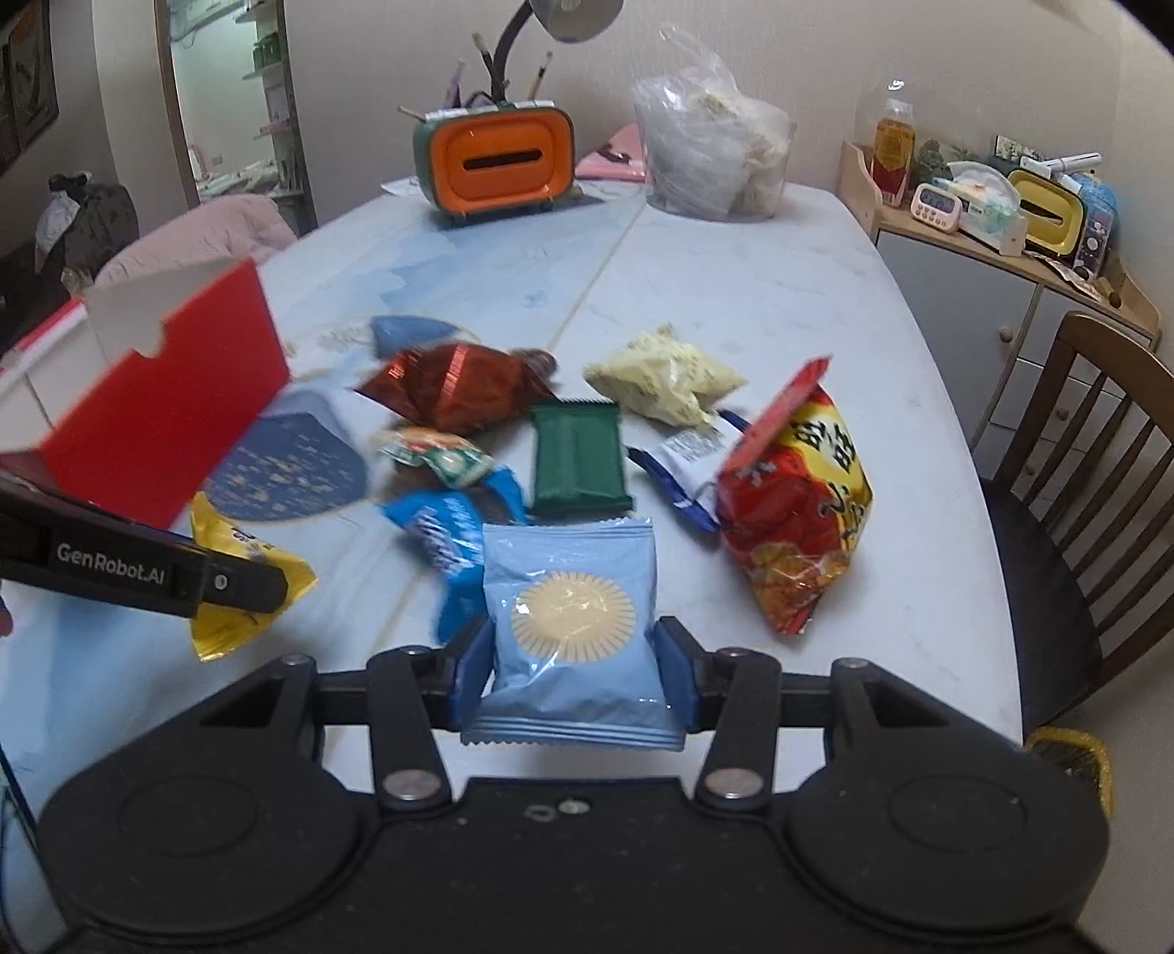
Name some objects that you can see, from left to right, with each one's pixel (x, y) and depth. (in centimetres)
- blue candy wrapper: [447, 523]; 22.6 cm
- red snack bag: [462, 388]; 27.7 cm
- blue candy wrapper: [501, 481]; 26.0 cm
- blue and white packet: [571, 607]; 14.4 cm
- green snack packet: [579, 467]; 28.2 cm
- blue and white packet: [684, 467]; 26.7 cm
- white plastic bag: [715, 151]; 55.4 cm
- red snack bag: [795, 494]; 19.7 cm

